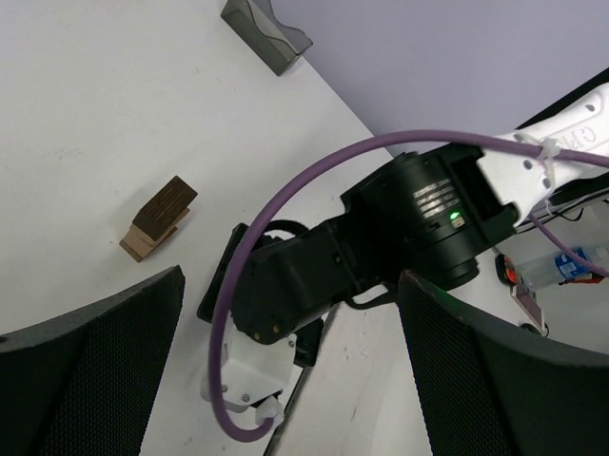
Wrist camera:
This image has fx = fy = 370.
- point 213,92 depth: 0.595 meters
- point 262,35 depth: 0.686 meters
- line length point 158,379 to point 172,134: 0.449 meters
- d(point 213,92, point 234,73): 0.075 meters
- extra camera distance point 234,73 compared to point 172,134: 0.130 meters
